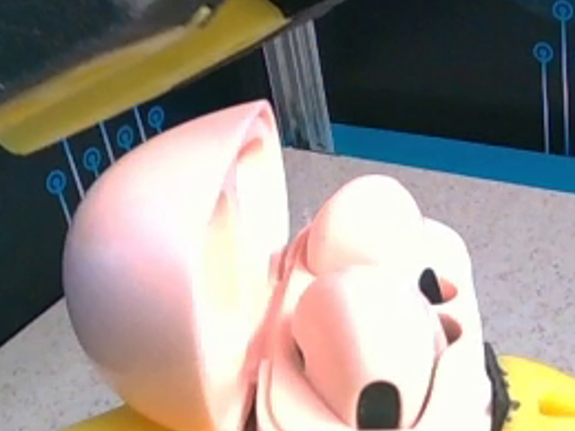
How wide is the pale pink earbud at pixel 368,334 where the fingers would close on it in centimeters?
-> 1.3 cm
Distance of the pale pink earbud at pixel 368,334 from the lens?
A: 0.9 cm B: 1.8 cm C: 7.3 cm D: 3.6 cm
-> C
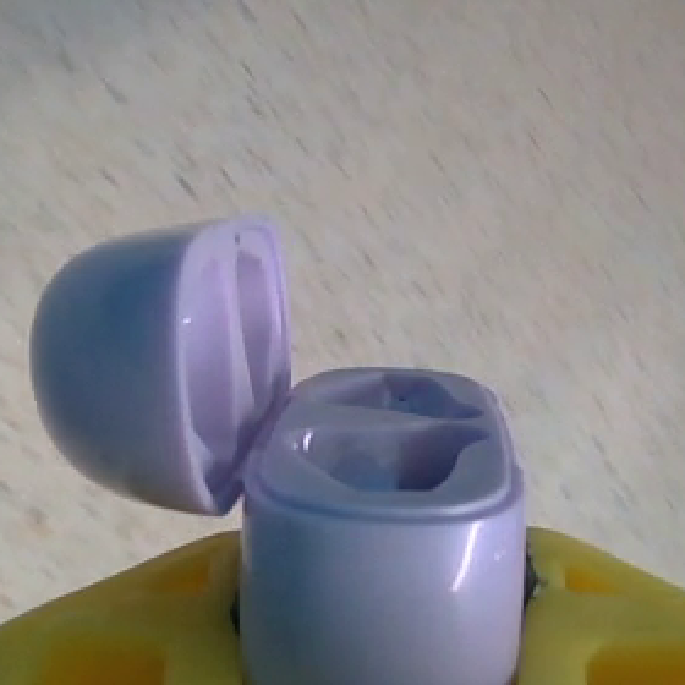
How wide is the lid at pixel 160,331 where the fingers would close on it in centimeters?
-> 2.4 cm
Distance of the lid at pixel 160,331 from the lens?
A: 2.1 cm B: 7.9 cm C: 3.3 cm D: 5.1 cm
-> B
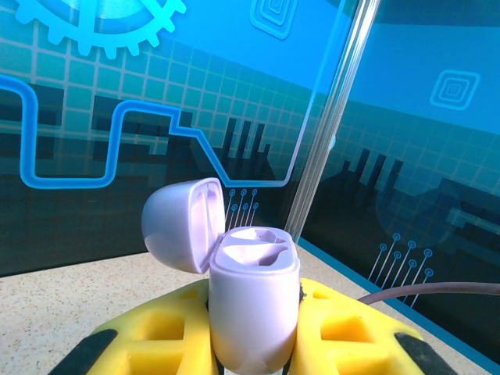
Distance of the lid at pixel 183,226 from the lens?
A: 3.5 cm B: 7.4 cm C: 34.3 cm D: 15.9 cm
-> B
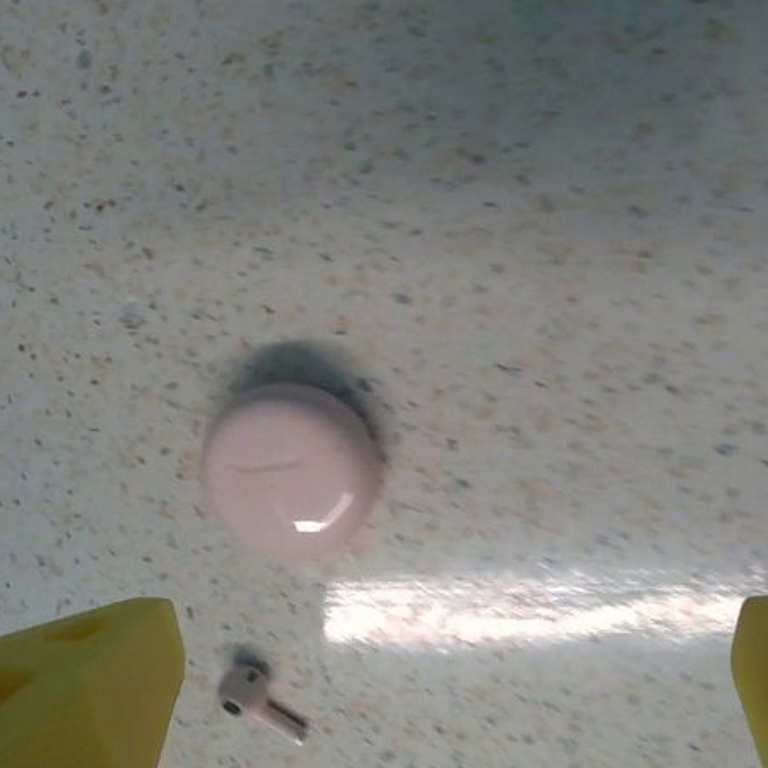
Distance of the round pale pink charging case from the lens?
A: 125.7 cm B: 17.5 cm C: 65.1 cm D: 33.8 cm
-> B
